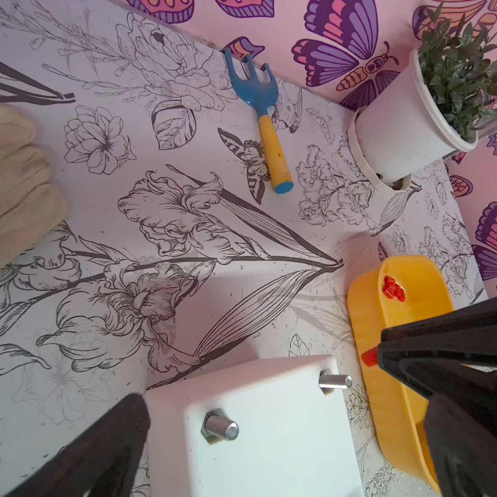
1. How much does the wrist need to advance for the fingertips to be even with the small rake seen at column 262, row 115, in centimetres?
35.1 cm.
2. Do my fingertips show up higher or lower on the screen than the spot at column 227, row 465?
Higher.
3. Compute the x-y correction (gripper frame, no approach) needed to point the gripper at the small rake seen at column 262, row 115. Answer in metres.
0.033 m left; 0.067 m up.
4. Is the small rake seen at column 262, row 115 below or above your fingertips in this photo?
Above.
